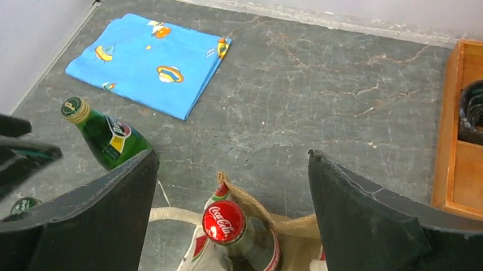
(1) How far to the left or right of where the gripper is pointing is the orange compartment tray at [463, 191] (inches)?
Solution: 11.7 in to the right
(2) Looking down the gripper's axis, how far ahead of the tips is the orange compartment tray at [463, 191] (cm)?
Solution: 10.4 cm
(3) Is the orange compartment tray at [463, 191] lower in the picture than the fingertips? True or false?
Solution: True
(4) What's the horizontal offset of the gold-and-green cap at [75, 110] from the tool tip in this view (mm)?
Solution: 170 mm to the left
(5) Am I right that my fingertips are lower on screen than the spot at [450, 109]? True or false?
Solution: True
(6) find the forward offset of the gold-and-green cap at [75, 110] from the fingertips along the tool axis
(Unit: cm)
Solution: 14.5 cm
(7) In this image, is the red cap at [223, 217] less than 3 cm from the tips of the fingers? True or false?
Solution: False
